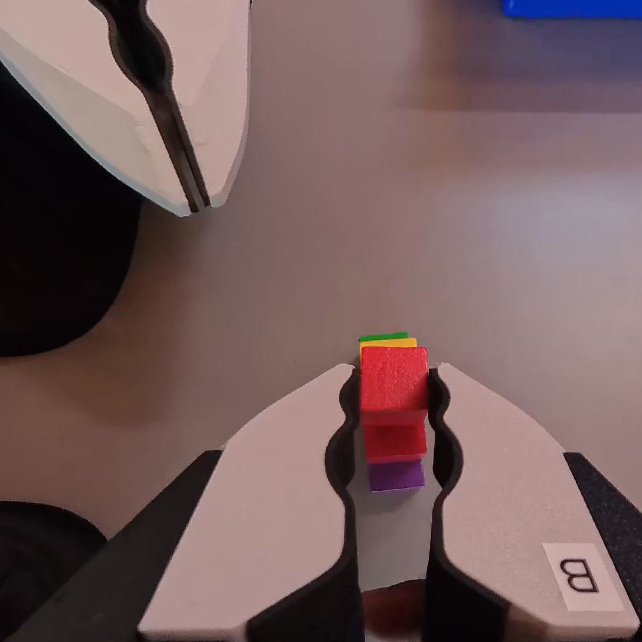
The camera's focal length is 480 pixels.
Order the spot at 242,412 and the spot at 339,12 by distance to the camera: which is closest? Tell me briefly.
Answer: Going with the spot at 242,412.
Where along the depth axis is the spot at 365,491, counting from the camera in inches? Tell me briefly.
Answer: Around 7.3 inches.
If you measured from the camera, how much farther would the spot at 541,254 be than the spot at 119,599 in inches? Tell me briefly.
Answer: Something like 5.7 inches.
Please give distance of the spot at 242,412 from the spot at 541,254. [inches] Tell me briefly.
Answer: My estimate is 5.9 inches.
